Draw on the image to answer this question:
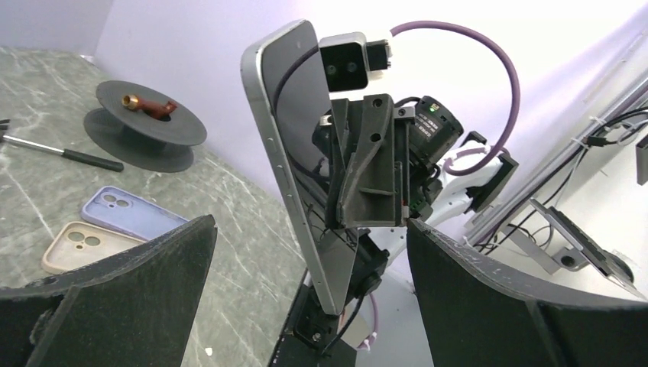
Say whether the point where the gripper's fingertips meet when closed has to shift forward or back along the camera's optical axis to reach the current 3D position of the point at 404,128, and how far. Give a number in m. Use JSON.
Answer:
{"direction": "forward", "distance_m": 0.118}

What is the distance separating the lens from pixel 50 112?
0.541 metres

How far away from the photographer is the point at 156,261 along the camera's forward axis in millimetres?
98

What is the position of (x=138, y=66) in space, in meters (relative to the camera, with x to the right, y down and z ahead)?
(-0.446, -0.287, 0.791)

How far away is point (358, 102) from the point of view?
0.258m

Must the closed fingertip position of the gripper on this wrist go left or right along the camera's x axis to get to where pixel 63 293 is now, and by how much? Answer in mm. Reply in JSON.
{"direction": "left", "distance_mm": 46}

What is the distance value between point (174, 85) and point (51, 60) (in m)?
0.233

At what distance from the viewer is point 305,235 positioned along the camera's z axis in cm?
14.5

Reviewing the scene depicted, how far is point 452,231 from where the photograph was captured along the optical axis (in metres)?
0.784

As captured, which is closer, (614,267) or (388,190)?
(388,190)

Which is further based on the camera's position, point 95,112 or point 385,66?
point 95,112

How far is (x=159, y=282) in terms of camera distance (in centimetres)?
10.0

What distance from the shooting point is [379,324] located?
632mm

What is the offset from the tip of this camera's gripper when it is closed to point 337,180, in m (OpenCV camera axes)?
(0.015, -0.021, 0.058)

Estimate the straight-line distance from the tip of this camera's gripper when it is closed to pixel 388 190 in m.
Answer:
0.109

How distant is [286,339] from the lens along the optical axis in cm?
46.6

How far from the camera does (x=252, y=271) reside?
53.6 centimetres

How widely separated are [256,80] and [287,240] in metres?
0.580

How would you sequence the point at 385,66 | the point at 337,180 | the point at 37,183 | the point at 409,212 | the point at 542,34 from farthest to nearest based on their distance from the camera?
the point at 542,34
the point at 37,183
the point at 409,212
the point at 385,66
the point at 337,180

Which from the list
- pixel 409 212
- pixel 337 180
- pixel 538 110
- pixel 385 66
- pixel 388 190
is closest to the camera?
pixel 337 180

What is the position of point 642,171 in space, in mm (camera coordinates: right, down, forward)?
(617, -27, 631)

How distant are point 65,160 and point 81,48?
440 millimetres

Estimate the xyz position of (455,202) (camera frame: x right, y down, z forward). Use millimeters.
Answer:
(215, 27, 536)

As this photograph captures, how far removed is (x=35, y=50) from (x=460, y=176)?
836 mm

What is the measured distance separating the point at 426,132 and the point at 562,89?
0.563 meters

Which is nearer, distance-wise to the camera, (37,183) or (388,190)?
(388,190)

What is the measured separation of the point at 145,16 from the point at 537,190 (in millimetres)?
963
